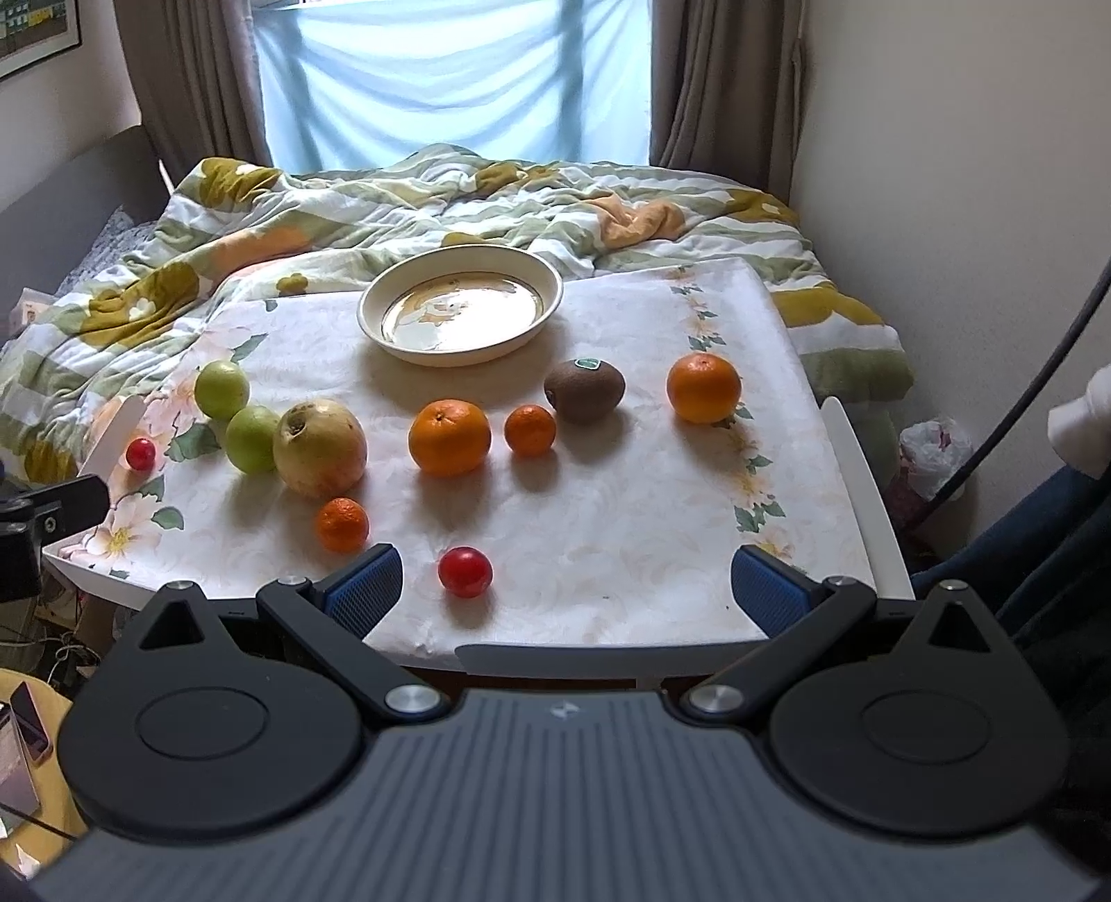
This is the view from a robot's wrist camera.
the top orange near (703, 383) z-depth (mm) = 373
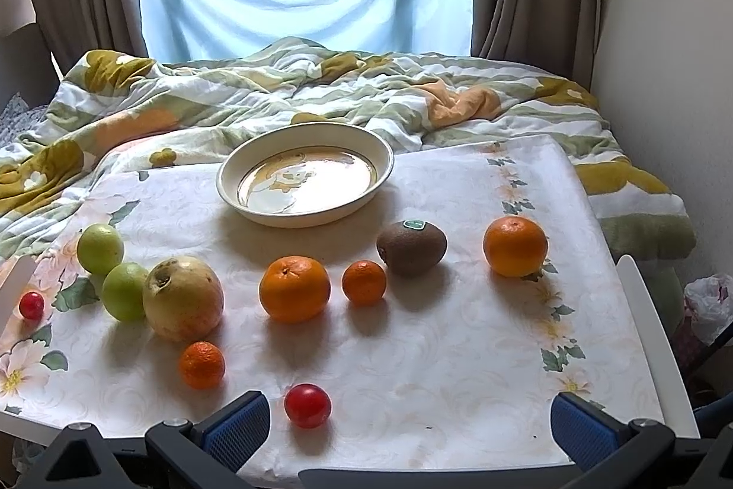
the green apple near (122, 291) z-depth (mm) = 323
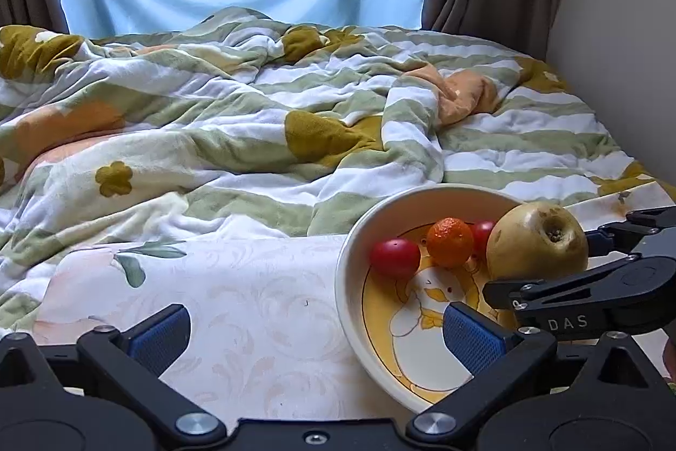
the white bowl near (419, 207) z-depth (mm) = 306
